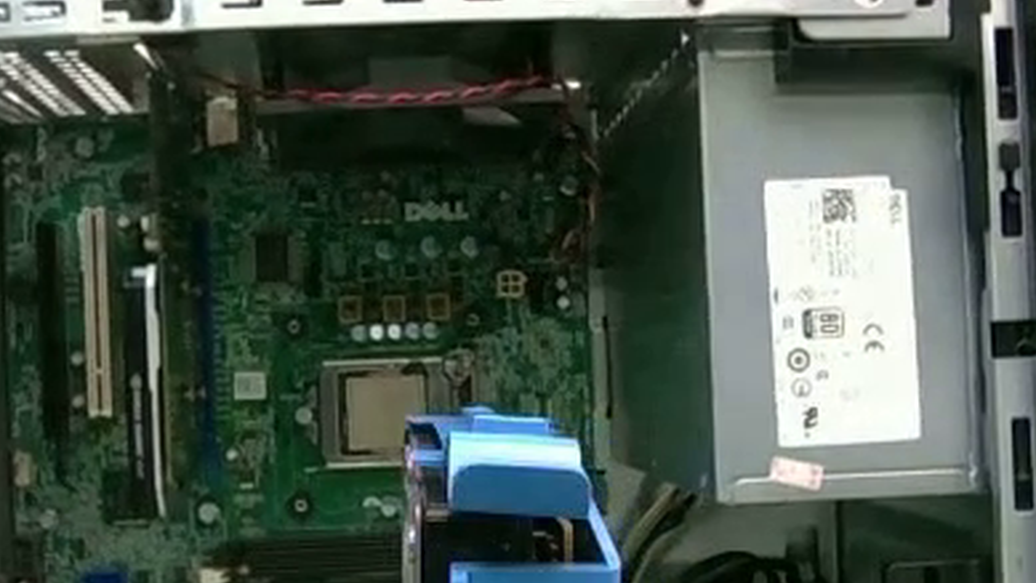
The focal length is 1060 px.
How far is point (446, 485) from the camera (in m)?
0.13
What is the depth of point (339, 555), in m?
0.44
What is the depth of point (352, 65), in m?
0.30
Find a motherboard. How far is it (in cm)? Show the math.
Location: (246, 286)
Opposite edges: (11, 403), (591, 386)
Span in pixels = sqrt((591 - 11)^2 + (403 - 386)^2) = 580 px
Physical span ≈ 24.3 cm
Distance = focal length * physical span / span in pixels = 1060 * 24.3 / 580 = 44.4 cm
